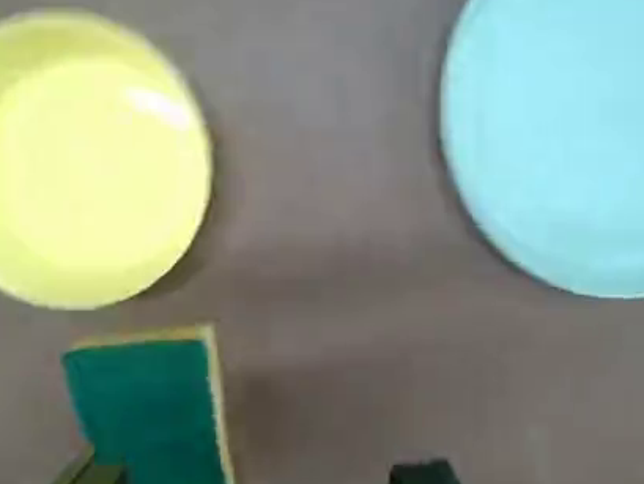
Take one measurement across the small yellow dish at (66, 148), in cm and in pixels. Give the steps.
Actual size ≈ 12.1 cm
Opposite edges: (1, 288), (129, 32)
Size in the image = √((129 − 1)² + (288 − 32)²) = 286 px
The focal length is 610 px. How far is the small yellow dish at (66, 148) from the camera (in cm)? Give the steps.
Distance = focal length × actual size / size in the image = 610 × 12.1 / 286 = 25.8 cm
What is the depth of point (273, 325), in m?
0.309
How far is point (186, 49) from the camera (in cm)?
28.6
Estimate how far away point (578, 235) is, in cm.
30.0
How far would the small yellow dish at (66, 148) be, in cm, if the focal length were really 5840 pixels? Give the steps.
Distance = focal length × actual size / size in the image = 5840 × 12.1 / 286 = 247.1 cm
